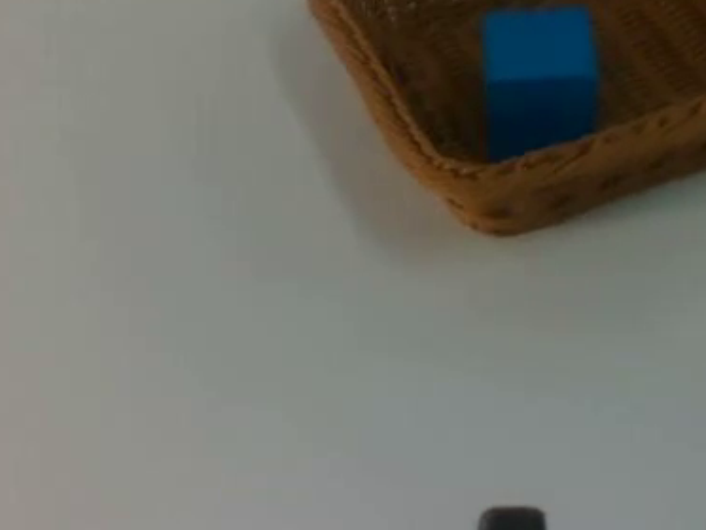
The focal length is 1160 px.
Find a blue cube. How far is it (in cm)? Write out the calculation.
Pixel: (542, 55)
Endpoints: (486, 86), (597, 80)
Apparent span = sqrt((597 - 486)**2 + (86 - 80)**2) = 111 px
True span ~ 4.8 cm
Distance from the camera = focal length * true span / apparent span = 1160 * 4.8 / 111 = 50.2 cm
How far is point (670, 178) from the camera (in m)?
0.54
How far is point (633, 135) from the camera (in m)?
0.47
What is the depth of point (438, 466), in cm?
44.9
